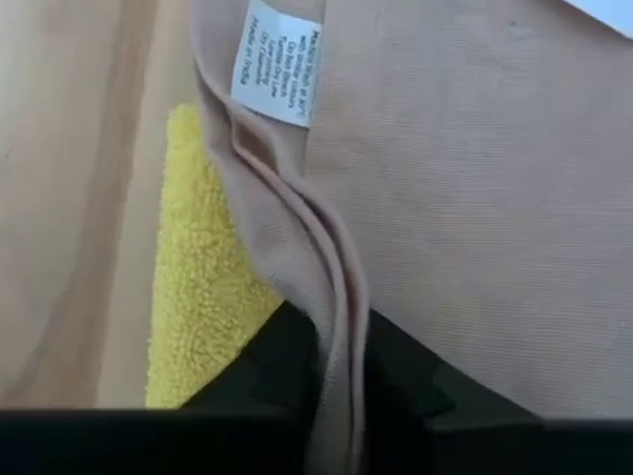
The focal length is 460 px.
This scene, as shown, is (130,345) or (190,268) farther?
(130,345)

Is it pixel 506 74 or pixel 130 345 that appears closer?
pixel 506 74

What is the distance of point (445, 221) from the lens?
105mm

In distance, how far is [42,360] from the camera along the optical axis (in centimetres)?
13.2

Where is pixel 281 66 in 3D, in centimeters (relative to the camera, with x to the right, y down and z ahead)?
(-0.8, -4.0, 10.7)

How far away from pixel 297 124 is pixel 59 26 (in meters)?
0.089

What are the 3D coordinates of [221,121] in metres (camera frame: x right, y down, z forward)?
(-0.022, -0.027, 0.105)

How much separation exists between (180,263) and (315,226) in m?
0.035

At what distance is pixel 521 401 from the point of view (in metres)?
0.104

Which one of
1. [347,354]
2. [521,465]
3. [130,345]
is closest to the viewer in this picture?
[521,465]

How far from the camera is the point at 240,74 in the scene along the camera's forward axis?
0.105 meters

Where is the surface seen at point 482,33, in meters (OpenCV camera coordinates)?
(0.038, -0.047, 0.108)

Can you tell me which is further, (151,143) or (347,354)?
(151,143)

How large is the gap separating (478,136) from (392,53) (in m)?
0.027

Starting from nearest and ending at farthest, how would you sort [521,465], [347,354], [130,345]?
[521,465] < [347,354] < [130,345]

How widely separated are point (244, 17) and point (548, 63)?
2.75 inches

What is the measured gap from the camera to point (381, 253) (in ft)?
0.345

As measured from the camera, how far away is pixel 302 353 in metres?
0.076

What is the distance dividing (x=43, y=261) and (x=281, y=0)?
0.329 feet

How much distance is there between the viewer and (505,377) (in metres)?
0.104

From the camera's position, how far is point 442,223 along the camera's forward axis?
0.346 ft

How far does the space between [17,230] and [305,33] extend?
0.102 meters

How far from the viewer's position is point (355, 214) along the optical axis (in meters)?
0.106
